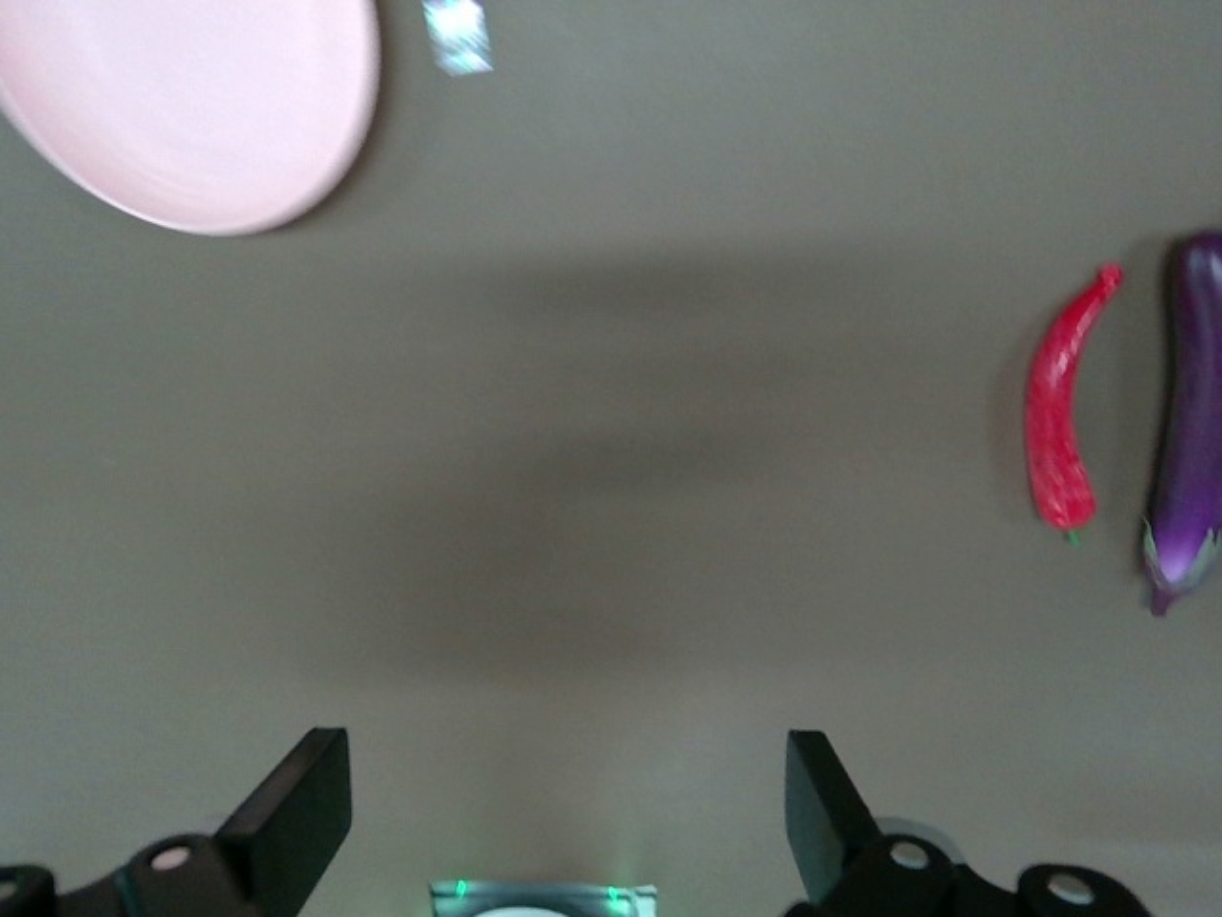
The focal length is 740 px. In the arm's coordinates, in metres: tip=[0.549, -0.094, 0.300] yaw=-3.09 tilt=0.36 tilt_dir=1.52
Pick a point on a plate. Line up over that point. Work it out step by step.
Plate: pixel (210, 115)
Spot straight below the gripper: (616, 348)
Error right in the picture ~ -0.214 m
Error up in the picture ~ 0.130 m
Picture right, in the arm's axes = (cos(yaw), sin(yaw)) = (cos(-3.09), sin(-3.09)) = (-0.999, -0.052)
Picture up, in the arm's axes = (-sin(yaw), cos(yaw)) = (0.052, -0.999)
Move = error right * picture right + error up * picture up = -0.214 * (-0.999, -0.052) + 0.130 * (0.052, -0.999) = (0.221, -0.119) m
Target = tip + move = (0.549, -0.094) + (0.221, -0.119) = (0.770, -0.213) m
Length of the move = sqrt(0.221**2 + (-0.119)**2) = 0.251 m
Already lined up (within 0.02 m)? 0.251 >= 0.02, so no
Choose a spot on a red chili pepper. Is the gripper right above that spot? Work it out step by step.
Red chili pepper: pixel (1062, 491)
Spot straight below the gripper: (616, 348)
Error right in the picture ~ 0.273 m
Error up in the picture ~ -0.087 m
Picture right, in the arm's axes = (cos(yaw), sin(yaw)) = (cos(-3.09), sin(-3.09)) = (-0.999, -0.052)
Picture up, in the arm's axes = (-sin(yaw), cos(yaw)) = (0.052, -0.999)
Move = error right * picture right + error up * picture up = 0.273 * (-0.999, -0.052) + (-0.087) * (0.052, -0.999) = (-0.277, 0.073) m
Target = tip + move = (0.549, -0.094) + (-0.277, 0.073) = (0.272, -0.021) m
Length of the move = sqrt((-0.277)**2 + 0.073**2) = 0.286 m
Lined up (within 0.02 m)? 0.286 >= 0.02, so no
